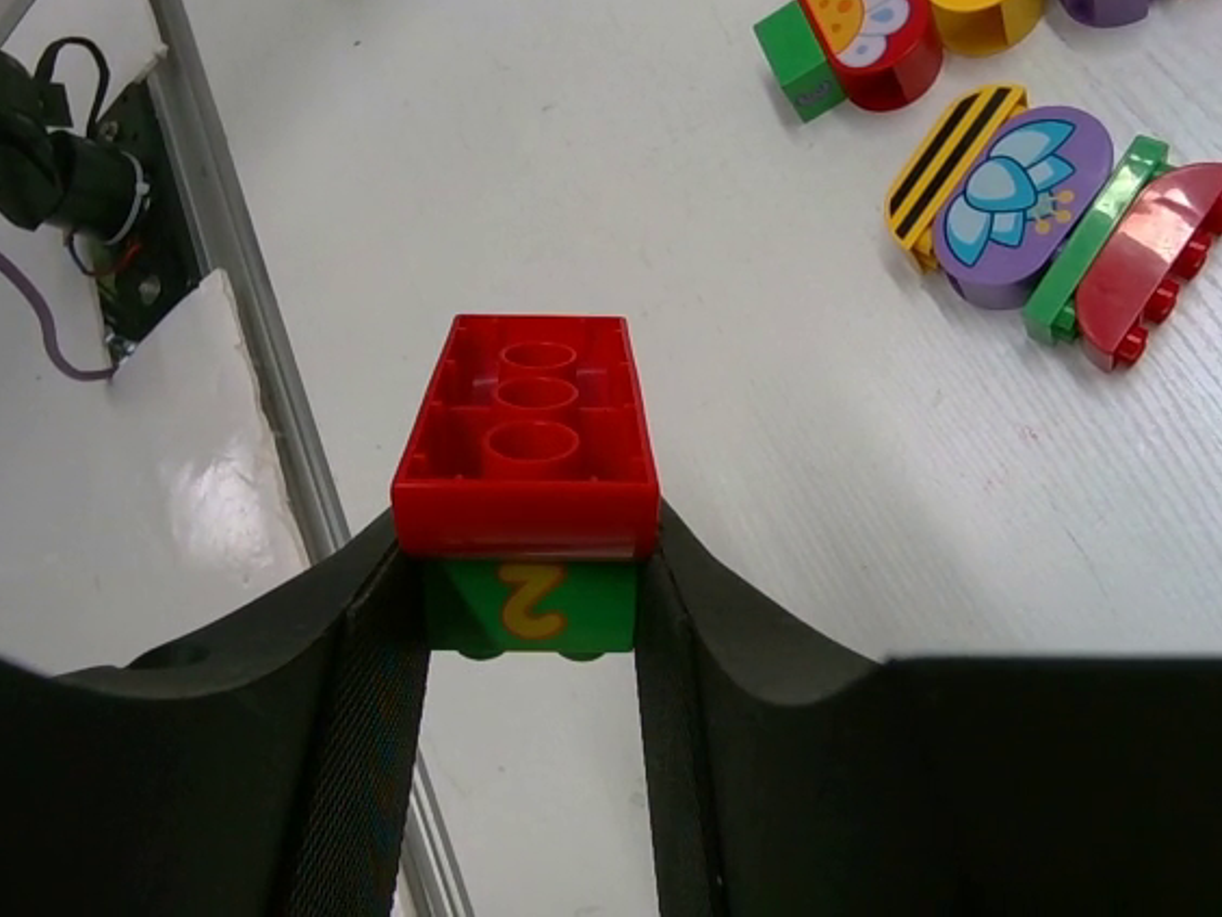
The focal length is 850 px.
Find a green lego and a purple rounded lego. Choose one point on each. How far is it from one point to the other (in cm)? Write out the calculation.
Green lego: at (1051, 321), depth ~ 26.3 cm
Purple rounded lego: at (1041, 170), depth ~ 27.1 cm
Offset across the image ~ 5.0 cm
Depth offset = 27.1 - 26.3 = 0.8 cm
Total distance = sqrt(offset across the image**2 + depth offset**2) = sqrt(5.0**2 + 0.8**2) = 5.1 cm
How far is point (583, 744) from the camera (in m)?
0.358
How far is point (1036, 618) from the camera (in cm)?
27.9
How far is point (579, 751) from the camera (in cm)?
35.9
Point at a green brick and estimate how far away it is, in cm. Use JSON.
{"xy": [492, 608], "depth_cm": 12.0}
